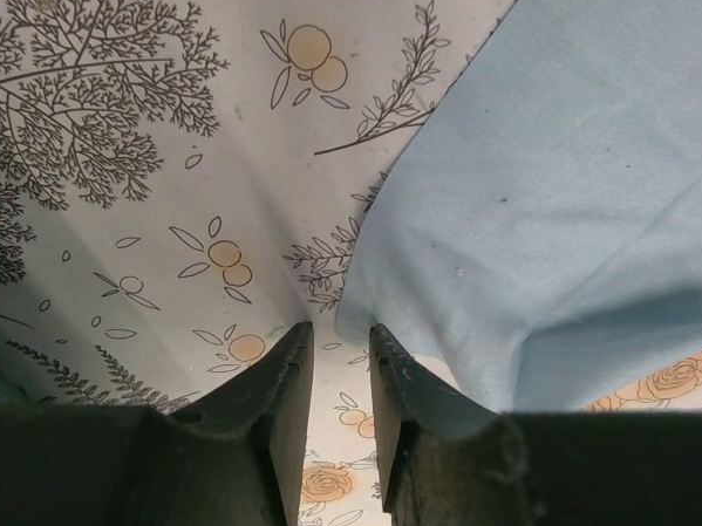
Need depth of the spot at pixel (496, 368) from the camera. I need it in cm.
14.6 centimeters

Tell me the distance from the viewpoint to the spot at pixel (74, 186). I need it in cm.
12.1 centimeters

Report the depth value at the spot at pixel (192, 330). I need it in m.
0.148 meters

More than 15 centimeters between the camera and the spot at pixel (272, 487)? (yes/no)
no

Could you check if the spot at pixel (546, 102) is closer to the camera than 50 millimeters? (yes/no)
no

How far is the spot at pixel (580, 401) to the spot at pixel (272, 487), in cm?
11.2 centimeters

